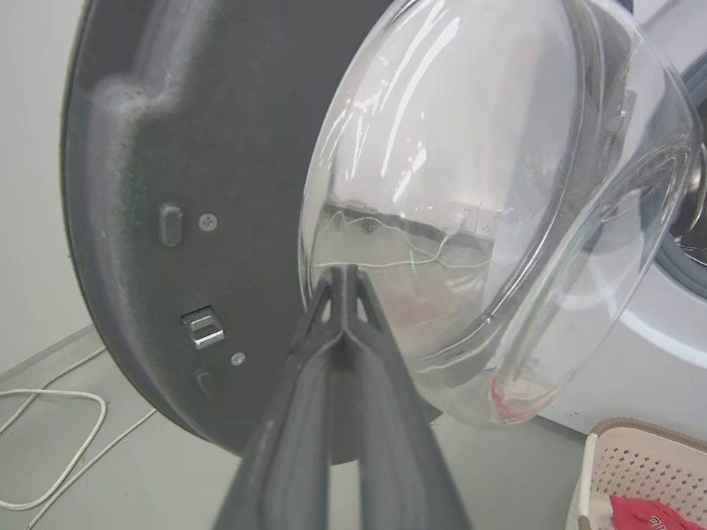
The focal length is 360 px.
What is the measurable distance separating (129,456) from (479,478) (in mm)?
589

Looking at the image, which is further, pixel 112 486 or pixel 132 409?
pixel 132 409

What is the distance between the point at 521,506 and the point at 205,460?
507 mm

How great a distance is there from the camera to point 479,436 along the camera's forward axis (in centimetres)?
63.6

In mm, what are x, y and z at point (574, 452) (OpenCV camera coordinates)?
(362, 309, 595)

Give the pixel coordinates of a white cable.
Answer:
[45,428]

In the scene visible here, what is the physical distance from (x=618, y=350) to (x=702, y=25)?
0.395 meters

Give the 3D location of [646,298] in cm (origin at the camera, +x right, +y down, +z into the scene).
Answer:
(38.6, 4.4, 47.1)

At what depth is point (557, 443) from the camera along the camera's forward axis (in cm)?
61.2

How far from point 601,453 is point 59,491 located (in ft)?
2.716

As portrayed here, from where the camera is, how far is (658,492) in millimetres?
492

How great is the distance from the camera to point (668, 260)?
440 millimetres

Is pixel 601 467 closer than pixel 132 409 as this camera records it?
Yes

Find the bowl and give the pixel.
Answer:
(472, 185)

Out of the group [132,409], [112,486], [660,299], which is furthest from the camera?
[132,409]

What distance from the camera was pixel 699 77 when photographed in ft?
1.153

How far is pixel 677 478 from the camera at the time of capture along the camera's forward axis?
1.564 feet

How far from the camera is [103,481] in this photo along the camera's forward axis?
584 millimetres

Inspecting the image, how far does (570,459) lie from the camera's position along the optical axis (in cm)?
58.7
